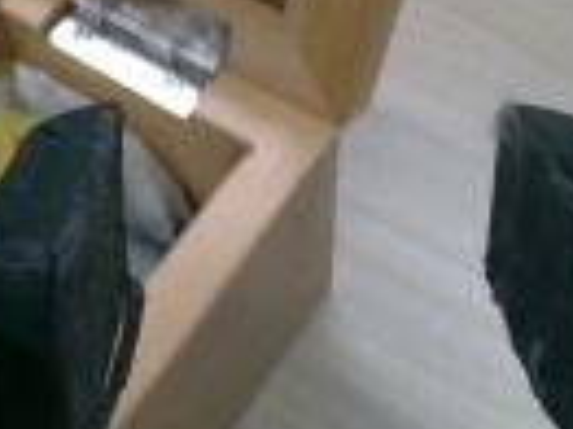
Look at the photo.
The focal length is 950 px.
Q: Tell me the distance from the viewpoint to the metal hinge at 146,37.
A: 19.2 centimeters
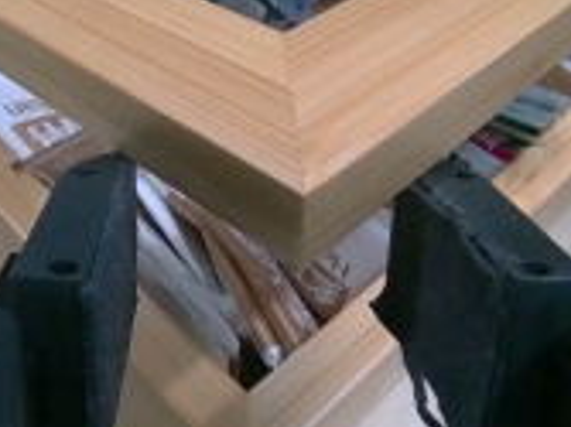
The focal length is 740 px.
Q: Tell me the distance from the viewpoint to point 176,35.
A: 9.7 centimeters
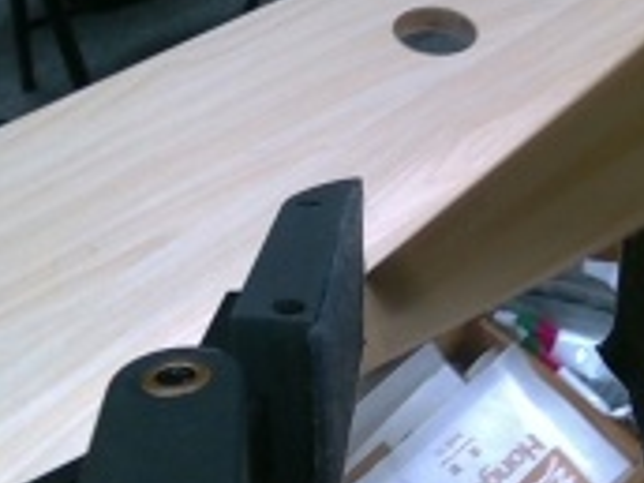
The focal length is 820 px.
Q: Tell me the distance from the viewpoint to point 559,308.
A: 24.1 centimeters
